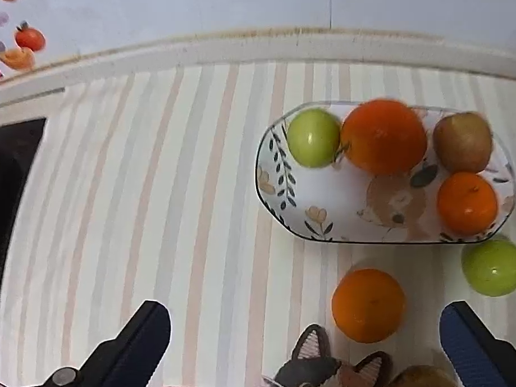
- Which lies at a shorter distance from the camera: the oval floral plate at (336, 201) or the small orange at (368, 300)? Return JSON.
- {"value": "small orange"}
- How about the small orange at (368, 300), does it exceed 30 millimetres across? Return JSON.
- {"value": true}
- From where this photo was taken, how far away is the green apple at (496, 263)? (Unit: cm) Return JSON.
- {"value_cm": 26.5}
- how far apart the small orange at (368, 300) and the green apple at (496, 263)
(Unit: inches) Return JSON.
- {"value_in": 4.8}
